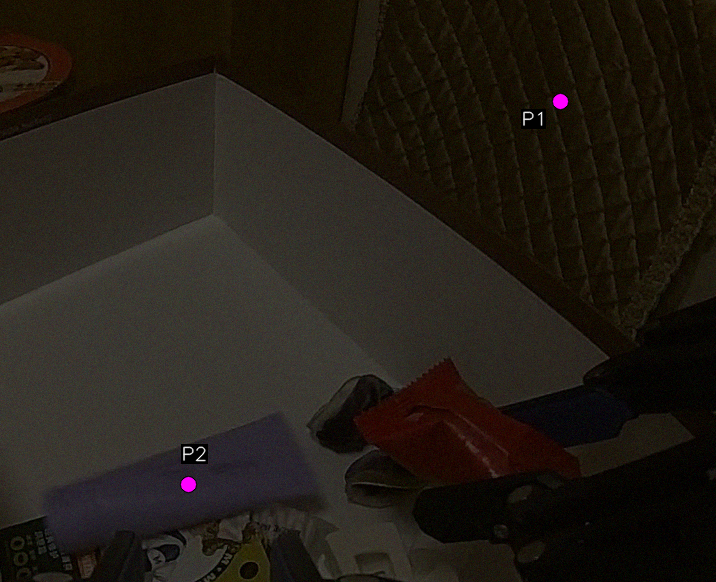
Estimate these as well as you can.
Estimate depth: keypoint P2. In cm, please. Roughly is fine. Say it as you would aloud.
Twenty-eight centimetres

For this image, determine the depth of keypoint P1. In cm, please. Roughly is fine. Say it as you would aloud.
Sixty-five centimetres

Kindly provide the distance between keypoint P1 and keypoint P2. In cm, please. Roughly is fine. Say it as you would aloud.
Fifty-two centimetres

